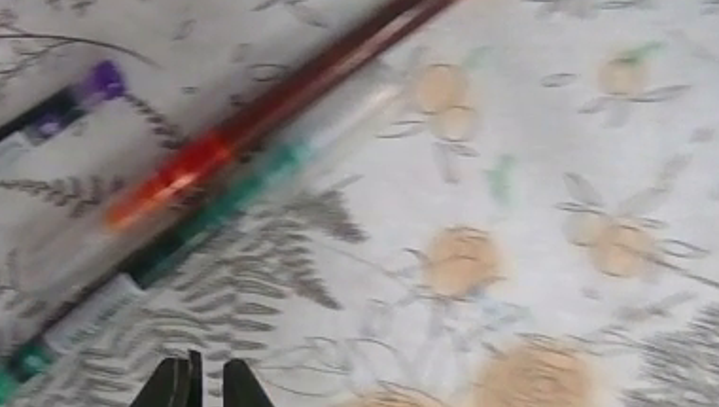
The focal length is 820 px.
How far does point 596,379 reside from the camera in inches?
8.59

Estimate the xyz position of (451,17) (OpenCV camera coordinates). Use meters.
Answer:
(0.021, -0.044, 0.204)

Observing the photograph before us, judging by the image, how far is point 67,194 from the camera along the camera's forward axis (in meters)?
0.210

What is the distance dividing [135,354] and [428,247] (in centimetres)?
8.4

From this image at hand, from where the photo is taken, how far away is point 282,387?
21.8 cm

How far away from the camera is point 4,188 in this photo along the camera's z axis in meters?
0.209

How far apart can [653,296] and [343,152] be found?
85mm

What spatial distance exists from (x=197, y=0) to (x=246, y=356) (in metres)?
0.093

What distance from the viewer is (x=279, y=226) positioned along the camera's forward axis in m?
0.212

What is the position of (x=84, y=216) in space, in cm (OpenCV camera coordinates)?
(-7.4, 0.3, 21.2)

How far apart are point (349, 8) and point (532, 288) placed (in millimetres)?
84

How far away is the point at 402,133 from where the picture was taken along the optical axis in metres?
0.208

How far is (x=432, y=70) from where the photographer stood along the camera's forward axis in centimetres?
20.6

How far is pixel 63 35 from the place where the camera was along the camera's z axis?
20.3 centimetres

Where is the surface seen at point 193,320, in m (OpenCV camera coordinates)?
(-0.045, 0.032, 0.215)

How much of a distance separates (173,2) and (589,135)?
0.107 meters

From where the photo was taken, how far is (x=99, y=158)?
0.208 metres

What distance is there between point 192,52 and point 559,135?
92mm
